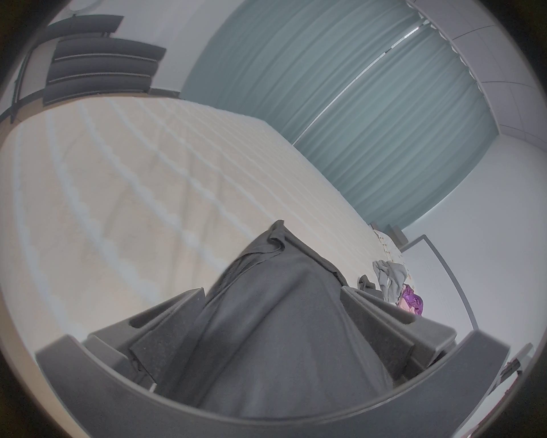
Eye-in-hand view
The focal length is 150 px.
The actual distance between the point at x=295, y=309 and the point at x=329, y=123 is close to 158 centimetres.
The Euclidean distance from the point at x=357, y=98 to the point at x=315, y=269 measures 162 centimetres.
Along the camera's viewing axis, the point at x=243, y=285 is 17 centimetres out.
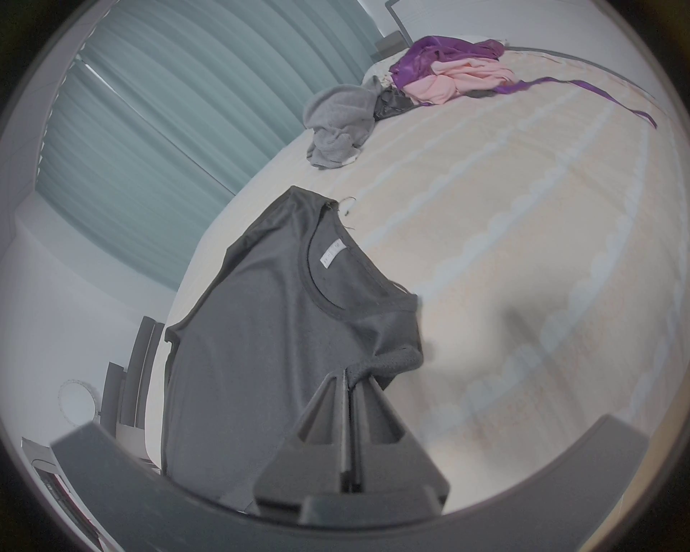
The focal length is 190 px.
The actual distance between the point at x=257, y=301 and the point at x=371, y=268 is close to 16 centimetres.
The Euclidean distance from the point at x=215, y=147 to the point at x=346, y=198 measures 155 centimetres.
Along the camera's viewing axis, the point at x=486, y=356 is 9 centimetres out.
